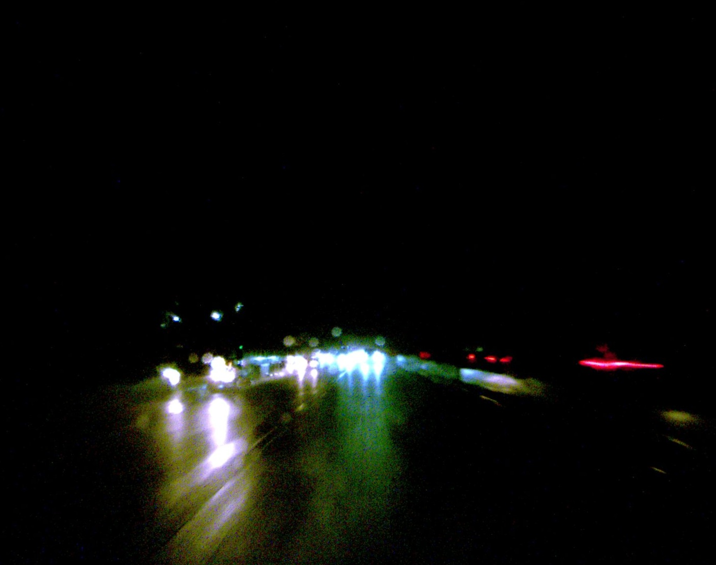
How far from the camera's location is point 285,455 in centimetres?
747

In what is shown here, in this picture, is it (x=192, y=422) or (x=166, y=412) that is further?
(x=166, y=412)

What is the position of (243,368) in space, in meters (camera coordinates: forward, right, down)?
(23.47, -5.74, 4.27)

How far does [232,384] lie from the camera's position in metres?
21.5

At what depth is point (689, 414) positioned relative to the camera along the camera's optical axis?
19.1 ft

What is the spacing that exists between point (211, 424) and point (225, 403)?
15.4ft

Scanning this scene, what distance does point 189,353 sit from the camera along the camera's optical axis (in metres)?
20.5

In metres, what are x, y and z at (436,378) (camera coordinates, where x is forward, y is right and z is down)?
(23.64, 3.96, 4.83)

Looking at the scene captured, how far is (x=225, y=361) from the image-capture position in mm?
20688

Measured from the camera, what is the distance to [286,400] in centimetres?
1637

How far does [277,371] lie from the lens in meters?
32.0

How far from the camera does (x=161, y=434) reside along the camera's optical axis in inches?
392

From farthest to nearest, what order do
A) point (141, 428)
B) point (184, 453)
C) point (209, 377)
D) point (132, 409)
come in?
point (209, 377), point (132, 409), point (141, 428), point (184, 453)

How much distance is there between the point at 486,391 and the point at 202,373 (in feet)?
41.1

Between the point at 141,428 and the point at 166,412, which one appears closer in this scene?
the point at 141,428

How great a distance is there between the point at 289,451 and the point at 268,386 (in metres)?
16.1

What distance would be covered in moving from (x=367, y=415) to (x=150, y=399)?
11020mm

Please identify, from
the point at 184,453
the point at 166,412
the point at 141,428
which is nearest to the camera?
the point at 184,453

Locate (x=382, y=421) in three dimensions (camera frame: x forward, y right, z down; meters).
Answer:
(10.53, 0.55, 3.14)

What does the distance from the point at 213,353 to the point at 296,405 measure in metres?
7.54

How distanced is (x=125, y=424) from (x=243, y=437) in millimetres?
4406

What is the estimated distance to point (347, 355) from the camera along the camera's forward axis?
7869 centimetres

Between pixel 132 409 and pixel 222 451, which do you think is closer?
pixel 222 451
